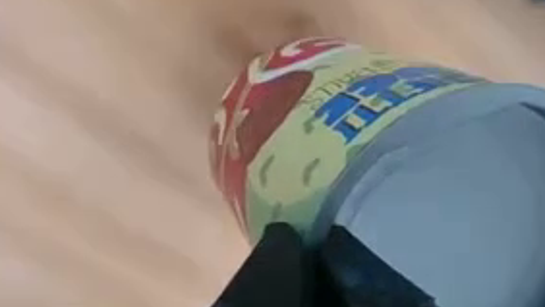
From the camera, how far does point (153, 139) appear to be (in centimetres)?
21.5

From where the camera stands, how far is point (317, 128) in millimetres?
117

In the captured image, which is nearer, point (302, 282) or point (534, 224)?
point (302, 282)

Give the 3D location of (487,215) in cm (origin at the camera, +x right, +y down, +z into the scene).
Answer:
(4.5, 1.3, 13.4)

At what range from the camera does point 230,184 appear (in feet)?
0.466

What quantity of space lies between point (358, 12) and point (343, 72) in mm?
92

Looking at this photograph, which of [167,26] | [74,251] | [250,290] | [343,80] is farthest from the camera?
[74,251]

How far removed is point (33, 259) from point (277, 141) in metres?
0.135

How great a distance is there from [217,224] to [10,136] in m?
0.079

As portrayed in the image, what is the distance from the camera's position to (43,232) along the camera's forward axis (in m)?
0.218

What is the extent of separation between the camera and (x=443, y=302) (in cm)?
13.6

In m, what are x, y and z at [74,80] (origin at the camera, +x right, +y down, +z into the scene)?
(-0.064, -0.024, 0.201)

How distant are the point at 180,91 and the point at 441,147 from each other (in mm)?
108

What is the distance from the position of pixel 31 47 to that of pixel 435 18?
0.448 feet

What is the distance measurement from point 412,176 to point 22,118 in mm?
133

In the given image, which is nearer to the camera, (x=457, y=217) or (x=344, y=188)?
(x=344, y=188)

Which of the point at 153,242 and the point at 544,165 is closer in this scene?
the point at 544,165

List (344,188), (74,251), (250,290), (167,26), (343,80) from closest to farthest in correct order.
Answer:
(250,290) → (344,188) → (343,80) → (167,26) → (74,251)

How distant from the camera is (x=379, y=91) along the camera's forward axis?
0.116m

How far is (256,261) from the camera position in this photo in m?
0.089

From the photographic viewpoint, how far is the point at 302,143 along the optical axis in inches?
4.63

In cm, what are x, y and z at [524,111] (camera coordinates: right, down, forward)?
(5.0, -0.8, 12.6)

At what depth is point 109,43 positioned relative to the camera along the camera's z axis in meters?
0.199
